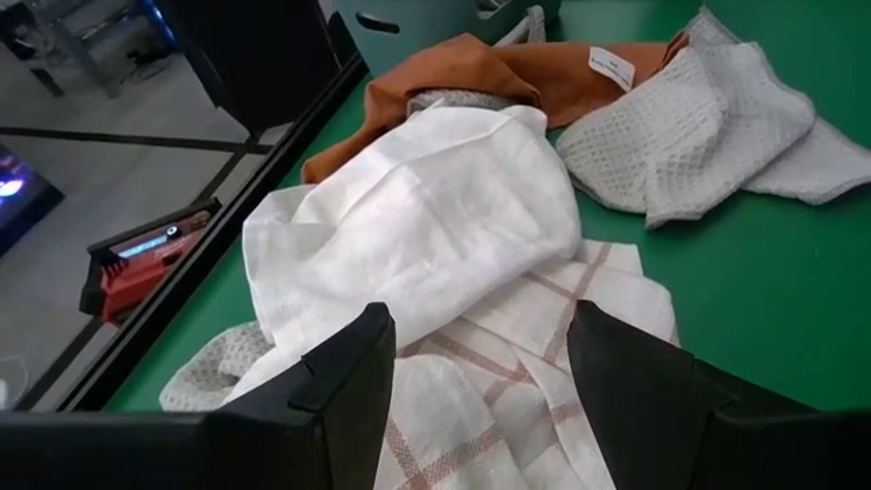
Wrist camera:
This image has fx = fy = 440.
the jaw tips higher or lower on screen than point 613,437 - higher
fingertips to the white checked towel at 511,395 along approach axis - 8 centimeters
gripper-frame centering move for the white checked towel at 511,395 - right: 2 centimeters, down: 8 centimeters
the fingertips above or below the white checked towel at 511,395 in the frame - above
